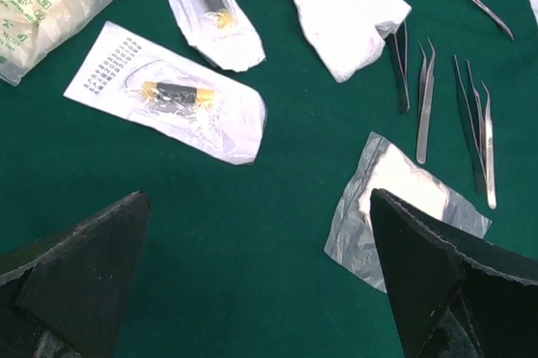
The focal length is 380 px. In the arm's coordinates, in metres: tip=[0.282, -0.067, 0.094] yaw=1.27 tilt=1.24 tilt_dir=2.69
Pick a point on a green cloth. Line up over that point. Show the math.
Green cloth: pixel (239, 284)
Spot straight below the gripper: (208, 222)
Gap right in the image ≈ 0.019 m
Gap up in the image ≈ -0.034 m
Image right, in the arm's axes = (cos(yaw), sin(yaw)) = (cos(1.27), sin(1.27)) = (0.296, 0.955)
Image up, in the arm's axes = (-sin(yaw), cos(yaw)) = (-0.955, 0.296)
Move = gap right · image right + gap up · image up = 0.019 · (0.296, 0.955) + (-0.034) · (-0.955, 0.296) = (0.038, 0.008) m
Target = tip + move = (0.282, -0.067) + (0.038, 0.008) = (0.320, -0.059) m
Distance to move = √(0.038² + 0.008²) = 0.039 m
Lined up before moving (within 0.02 m)? 0.039 ≥ 0.02, so no
